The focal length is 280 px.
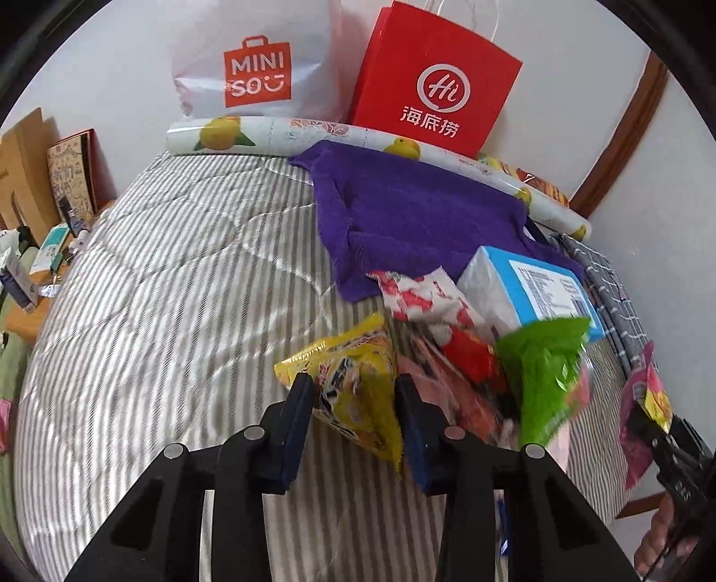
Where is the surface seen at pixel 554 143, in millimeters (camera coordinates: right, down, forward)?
(497, -414, 444)

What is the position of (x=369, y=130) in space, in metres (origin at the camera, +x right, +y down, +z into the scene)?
(0.022, -0.243, 0.312)

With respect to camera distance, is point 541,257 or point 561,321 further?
point 541,257

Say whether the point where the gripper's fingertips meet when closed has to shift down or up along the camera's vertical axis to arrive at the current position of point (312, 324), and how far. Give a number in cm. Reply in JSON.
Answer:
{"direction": "up", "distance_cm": 2.5}

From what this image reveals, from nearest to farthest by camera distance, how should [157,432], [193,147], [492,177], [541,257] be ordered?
1. [157,432]
2. [193,147]
3. [541,257]
4. [492,177]

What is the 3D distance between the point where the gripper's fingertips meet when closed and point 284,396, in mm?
48

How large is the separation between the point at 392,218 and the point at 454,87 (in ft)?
0.847

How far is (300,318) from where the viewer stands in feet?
0.619

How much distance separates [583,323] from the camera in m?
0.106

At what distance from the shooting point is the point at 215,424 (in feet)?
0.430

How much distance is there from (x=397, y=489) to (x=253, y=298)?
0.518 feet

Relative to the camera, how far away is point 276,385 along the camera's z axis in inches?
6.12

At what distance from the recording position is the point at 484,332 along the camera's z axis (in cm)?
19.7

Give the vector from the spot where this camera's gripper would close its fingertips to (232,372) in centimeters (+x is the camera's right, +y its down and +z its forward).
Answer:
(-7.3, 0.2, 2.2)

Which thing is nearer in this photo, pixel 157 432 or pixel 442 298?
pixel 157 432

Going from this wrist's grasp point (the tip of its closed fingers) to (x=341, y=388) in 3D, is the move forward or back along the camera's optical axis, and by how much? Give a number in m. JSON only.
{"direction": "back", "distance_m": 0.024}

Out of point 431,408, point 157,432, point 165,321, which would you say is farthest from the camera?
point 165,321

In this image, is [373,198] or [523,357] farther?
[373,198]

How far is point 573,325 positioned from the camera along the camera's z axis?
0.362 feet

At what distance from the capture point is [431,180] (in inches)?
13.88

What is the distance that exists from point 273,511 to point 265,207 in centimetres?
25.7

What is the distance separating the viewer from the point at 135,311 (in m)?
0.154

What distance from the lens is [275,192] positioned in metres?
0.273

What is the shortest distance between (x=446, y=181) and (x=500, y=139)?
0.289 meters

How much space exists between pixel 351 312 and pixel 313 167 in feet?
0.514

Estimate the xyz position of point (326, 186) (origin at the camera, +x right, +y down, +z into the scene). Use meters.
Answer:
(-0.024, -0.110, 0.225)

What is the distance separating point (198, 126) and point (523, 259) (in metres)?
0.403
